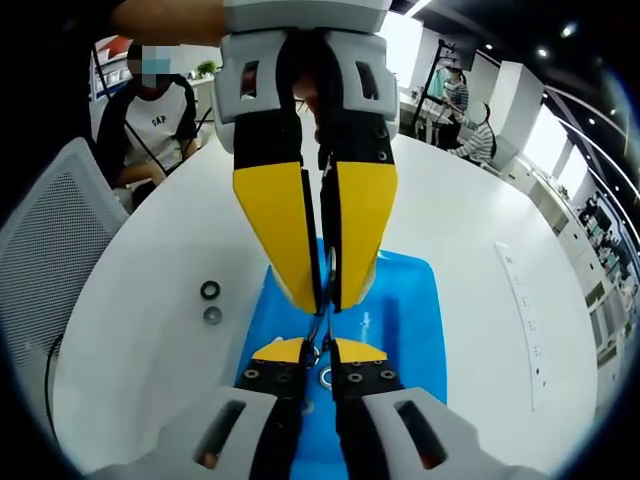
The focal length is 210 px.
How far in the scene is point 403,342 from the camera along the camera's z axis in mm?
152

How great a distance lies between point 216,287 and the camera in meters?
0.169

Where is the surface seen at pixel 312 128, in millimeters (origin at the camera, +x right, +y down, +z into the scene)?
(-22, -291, 475)

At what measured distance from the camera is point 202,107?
91.98 inches

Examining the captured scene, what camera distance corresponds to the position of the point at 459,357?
0.153 m

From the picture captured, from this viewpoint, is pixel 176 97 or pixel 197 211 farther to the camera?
pixel 176 97

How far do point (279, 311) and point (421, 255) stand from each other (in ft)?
0.577

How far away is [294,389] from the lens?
61 millimetres

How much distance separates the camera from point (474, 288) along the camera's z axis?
8.37 inches

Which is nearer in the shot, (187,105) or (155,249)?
(155,249)

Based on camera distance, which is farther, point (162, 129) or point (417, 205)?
point (162, 129)

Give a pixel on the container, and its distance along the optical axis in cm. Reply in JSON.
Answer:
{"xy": [400, 301], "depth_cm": 17.6}

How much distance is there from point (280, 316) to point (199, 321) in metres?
0.070

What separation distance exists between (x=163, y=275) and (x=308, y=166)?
0.265 m

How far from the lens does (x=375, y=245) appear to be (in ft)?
0.207

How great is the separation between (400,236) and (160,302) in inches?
10.82

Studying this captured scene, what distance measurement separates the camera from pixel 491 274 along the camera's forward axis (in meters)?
0.233

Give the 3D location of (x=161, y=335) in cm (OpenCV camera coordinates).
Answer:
(-13.5, 7.7, 12.8)

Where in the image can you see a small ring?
(327, 376)
